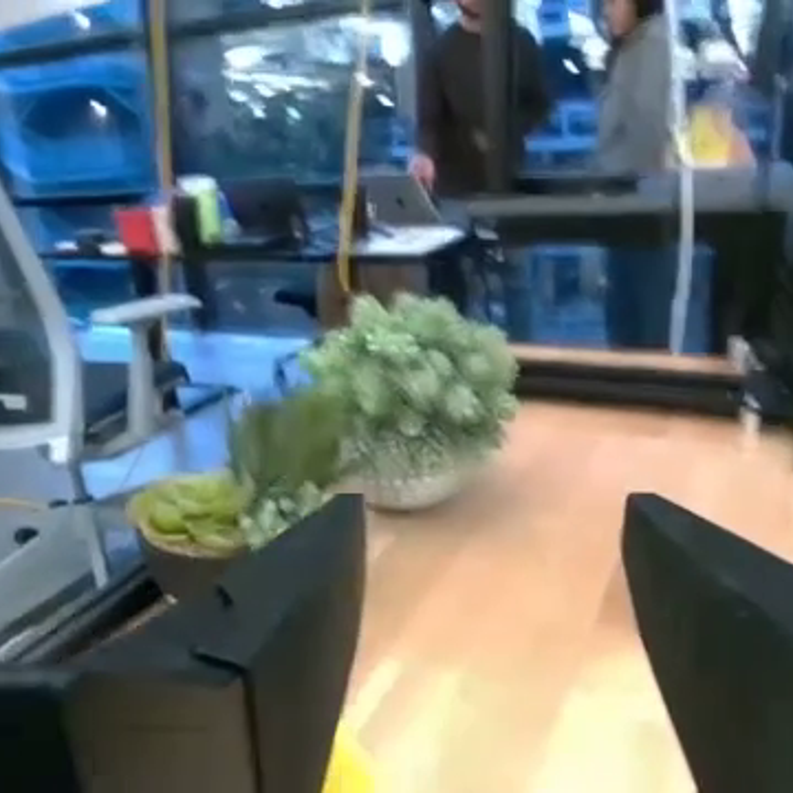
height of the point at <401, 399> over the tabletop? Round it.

approximately 4 inches

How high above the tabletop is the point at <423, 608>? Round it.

approximately 0 inches

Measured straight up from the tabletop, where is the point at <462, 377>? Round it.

approximately 4 inches

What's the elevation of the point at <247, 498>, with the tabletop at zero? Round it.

approximately 3 inches

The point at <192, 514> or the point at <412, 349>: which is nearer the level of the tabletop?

the point at <192, 514>

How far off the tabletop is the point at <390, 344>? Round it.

approximately 5 inches

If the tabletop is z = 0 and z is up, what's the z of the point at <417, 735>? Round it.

approximately 0 inches

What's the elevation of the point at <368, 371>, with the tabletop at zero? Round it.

approximately 4 inches

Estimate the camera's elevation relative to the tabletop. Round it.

approximately 10 inches

